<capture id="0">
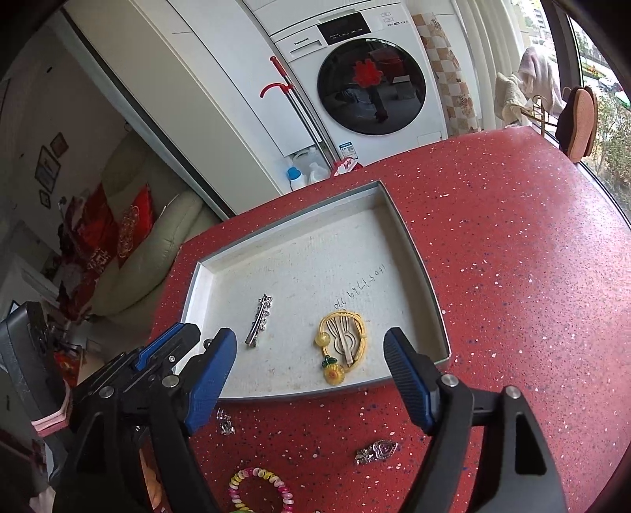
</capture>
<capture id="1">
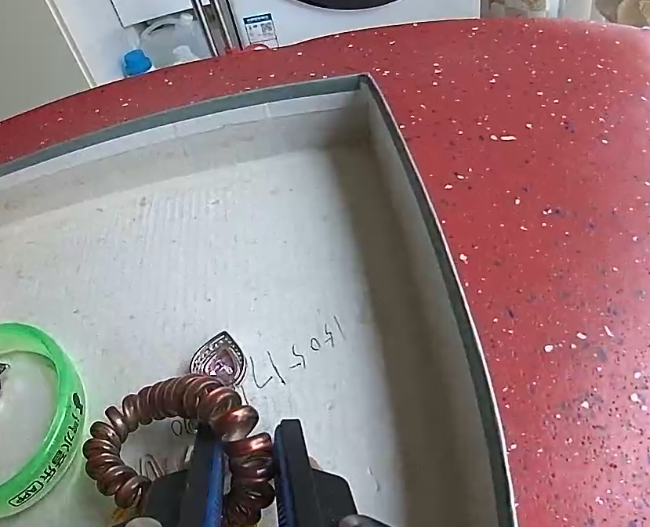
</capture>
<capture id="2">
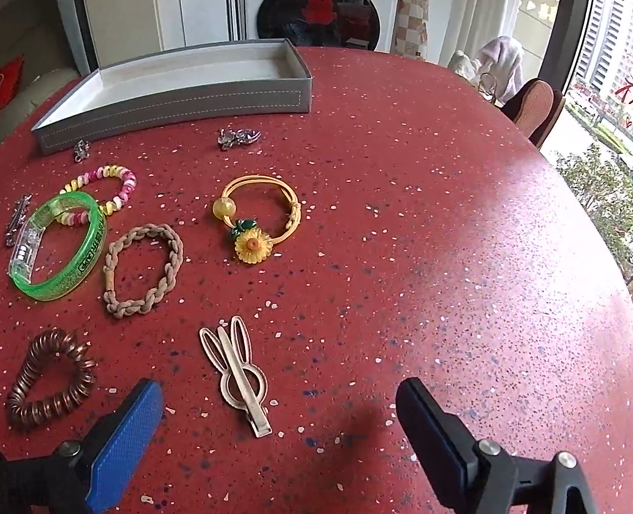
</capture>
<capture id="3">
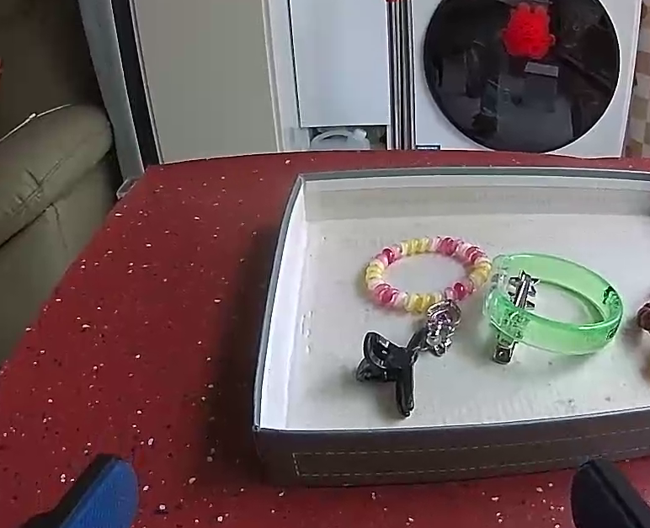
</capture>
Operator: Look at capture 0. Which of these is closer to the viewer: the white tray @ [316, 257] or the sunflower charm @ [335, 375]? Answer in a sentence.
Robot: Weighing the white tray @ [316, 257] against the sunflower charm @ [335, 375] for camera distance, the nearer is the sunflower charm.
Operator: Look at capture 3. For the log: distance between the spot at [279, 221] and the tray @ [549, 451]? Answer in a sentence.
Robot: The actual distance between the spot at [279, 221] and the tray @ [549, 451] is close to 25.0cm.
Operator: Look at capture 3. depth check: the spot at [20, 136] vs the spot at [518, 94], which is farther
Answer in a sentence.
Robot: Between the spot at [20, 136] and the spot at [518, 94], the greater distance from the camera belongs to the spot at [518, 94].
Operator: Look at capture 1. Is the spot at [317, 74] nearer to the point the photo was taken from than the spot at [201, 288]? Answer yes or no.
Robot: No.
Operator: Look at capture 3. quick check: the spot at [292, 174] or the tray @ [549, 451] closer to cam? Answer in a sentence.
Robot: Weighing the spot at [292, 174] against the tray @ [549, 451] for camera distance, the nearer is the tray @ [549, 451].
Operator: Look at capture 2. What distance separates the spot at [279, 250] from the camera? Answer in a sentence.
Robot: The estimated depth of the spot at [279, 250] from the camera is 17.2cm.
